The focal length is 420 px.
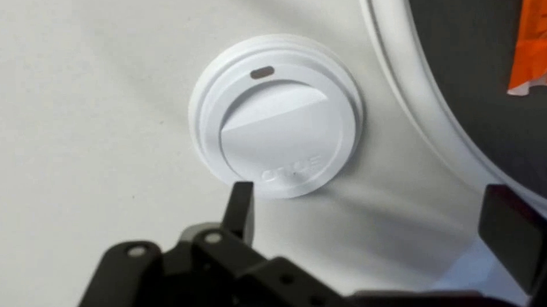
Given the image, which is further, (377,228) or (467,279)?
(467,279)

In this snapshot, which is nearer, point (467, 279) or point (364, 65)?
point (364, 65)

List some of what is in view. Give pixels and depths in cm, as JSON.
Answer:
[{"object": "white lid", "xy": [277, 118], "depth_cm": 21.5}]

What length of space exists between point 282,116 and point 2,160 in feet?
0.465

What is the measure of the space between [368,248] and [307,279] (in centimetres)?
18.8

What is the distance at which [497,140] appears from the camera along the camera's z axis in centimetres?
21.6

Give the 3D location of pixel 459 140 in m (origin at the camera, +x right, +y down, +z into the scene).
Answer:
(0.091, -0.006, 0.205)

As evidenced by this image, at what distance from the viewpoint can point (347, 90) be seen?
0.213 m

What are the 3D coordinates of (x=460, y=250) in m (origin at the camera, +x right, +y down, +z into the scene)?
(0.125, 0.065, 0.278)

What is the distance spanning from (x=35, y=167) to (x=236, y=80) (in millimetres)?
113

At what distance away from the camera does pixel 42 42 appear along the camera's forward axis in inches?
7.46

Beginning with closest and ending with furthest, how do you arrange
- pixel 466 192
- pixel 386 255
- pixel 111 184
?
pixel 111 184 → pixel 466 192 → pixel 386 255

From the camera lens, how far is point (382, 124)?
0.225 metres

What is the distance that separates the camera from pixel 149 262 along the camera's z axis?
0.103 metres

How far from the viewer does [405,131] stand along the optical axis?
0.748 feet

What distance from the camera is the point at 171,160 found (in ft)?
0.738

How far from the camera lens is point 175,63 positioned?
7.86 inches

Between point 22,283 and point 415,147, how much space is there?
0.802 feet
